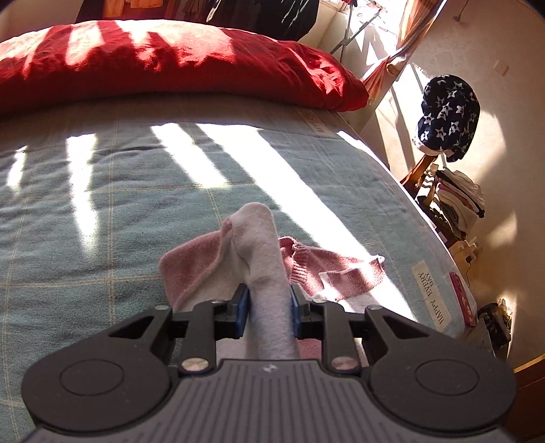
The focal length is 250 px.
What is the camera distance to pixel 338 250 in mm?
416

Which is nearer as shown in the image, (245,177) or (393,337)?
(393,337)

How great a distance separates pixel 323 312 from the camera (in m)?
0.09

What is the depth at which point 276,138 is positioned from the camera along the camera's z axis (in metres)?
0.57

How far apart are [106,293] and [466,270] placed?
1703mm

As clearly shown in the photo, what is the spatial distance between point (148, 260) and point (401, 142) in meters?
1.81

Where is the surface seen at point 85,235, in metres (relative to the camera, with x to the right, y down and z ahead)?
(-0.245, 0.007, 0.273)

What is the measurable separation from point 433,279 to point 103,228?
2.095ft

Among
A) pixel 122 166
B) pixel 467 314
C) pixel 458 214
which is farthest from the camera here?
pixel 458 214

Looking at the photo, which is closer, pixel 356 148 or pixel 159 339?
pixel 159 339

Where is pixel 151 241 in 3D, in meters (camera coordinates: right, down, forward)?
(-0.155, 0.014, 0.306)

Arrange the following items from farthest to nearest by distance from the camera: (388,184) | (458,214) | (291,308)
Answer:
1. (458,214)
2. (388,184)
3. (291,308)

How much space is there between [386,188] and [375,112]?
143.8cm

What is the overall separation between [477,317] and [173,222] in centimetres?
79.1

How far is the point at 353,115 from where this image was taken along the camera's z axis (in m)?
1.93

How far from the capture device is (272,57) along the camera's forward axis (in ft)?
2.19

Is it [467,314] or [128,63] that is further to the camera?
[467,314]

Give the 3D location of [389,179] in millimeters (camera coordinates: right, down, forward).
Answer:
(360, -154, 696)

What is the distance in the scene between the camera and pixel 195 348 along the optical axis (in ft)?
0.22

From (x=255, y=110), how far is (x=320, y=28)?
2.31 m

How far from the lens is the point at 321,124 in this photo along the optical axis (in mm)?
738

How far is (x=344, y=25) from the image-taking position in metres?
1.79

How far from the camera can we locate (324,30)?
2010 millimetres
